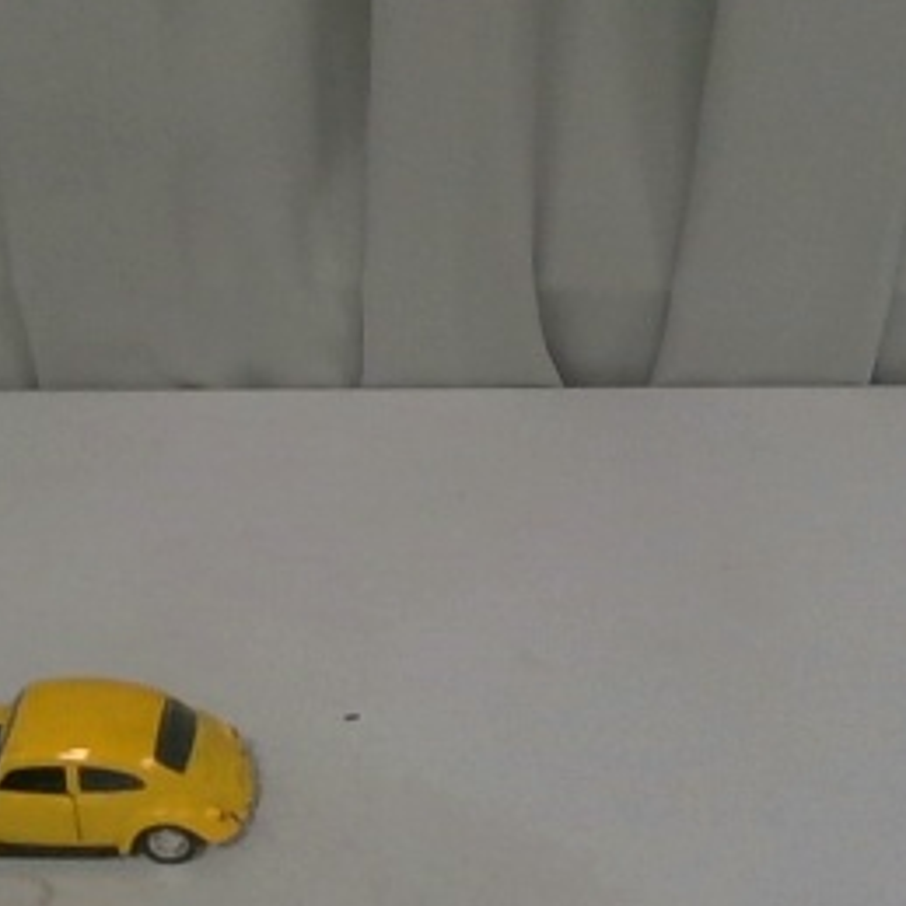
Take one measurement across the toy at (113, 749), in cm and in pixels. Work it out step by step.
Actual span ~ 4.7 cm
Edge pixels: (107, 852), (117, 684)
Span in the image = sqrt((117 - 107)**2 + (852 - 684)**2) = 168 px
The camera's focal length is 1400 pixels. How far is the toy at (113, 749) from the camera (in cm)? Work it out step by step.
Distance = focal length * actual span / span in the image = 1400 * 4.7 / 168 = 39.2 cm
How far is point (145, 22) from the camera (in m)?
0.460
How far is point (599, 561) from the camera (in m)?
0.527
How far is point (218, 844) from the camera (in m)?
0.408
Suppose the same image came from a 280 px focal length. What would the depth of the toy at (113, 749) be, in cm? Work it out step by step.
Distance = focal length * actual span / span in the image = 280 * 4.7 / 168 = 7.8 cm
